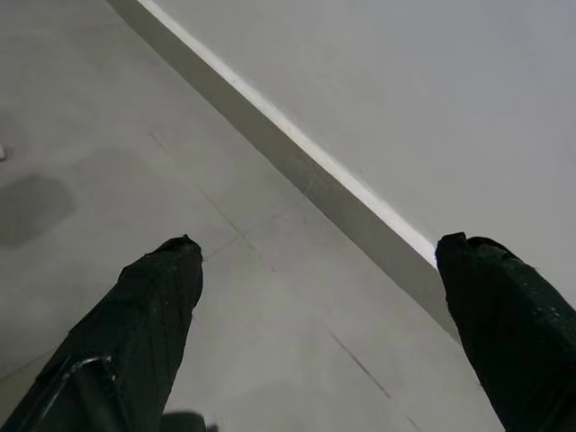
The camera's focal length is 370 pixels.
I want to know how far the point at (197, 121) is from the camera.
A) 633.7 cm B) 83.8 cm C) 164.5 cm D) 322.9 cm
B
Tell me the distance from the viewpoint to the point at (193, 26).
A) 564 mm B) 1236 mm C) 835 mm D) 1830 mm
C
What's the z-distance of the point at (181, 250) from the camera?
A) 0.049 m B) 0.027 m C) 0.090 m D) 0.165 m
C
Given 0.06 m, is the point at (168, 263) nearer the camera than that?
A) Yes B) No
B
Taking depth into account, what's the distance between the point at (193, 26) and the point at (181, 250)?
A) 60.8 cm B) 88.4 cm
B
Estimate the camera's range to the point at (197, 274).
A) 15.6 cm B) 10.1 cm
B
